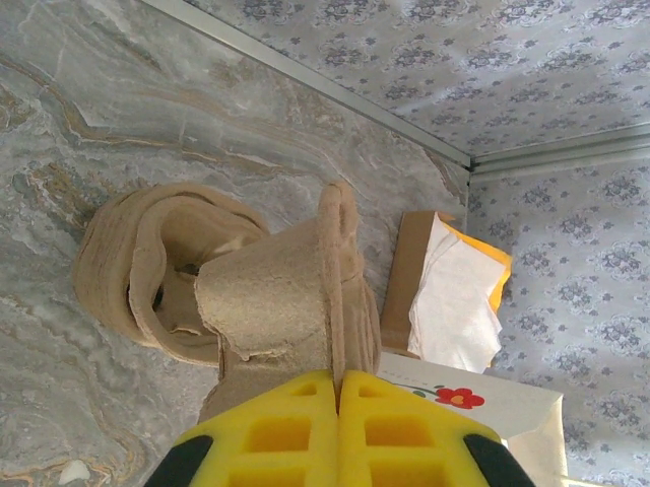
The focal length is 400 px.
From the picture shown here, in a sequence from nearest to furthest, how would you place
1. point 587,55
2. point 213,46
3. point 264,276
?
point 264,276, point 213,46, point 587,55

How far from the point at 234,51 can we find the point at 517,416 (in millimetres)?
433

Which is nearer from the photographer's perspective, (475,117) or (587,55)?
(587,55)

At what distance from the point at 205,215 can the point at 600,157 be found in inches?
26.52

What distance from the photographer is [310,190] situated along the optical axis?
0.491 metres

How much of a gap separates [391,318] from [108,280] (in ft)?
1.320

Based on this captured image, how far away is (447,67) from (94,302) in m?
0.459

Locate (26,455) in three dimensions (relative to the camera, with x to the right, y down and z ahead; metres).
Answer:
(-0.230, 0.160, 0.300)

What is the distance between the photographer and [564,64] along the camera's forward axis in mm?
465

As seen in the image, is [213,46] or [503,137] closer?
[213,46]

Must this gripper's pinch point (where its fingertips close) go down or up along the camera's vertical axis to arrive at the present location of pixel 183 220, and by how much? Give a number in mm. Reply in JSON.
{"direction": "up", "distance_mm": 49}

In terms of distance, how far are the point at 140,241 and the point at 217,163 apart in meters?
0.214

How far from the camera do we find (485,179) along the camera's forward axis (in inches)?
31.74

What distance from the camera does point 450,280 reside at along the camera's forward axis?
62.1cm

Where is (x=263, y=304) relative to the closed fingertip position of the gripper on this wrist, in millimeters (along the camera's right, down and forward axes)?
(-20, -18, 19)

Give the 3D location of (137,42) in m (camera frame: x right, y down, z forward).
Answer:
(-0.175, -0.183, 0.358)

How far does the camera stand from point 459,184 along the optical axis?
28.89 inches

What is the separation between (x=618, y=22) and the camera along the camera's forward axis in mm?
391

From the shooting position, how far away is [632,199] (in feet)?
2.043

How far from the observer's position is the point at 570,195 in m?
0.690

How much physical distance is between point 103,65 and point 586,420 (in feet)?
2.628

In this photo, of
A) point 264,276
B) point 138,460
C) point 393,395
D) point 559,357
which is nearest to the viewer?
point 393,395

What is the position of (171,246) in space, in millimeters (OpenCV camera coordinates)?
(-100, 1, 249)

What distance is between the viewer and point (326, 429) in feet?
0.213

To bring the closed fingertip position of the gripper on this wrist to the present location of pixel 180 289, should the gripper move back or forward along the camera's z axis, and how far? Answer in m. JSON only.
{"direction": "forward", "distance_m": 0.163}

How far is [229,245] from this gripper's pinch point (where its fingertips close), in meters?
0.195

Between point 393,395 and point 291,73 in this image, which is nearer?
point 393,395
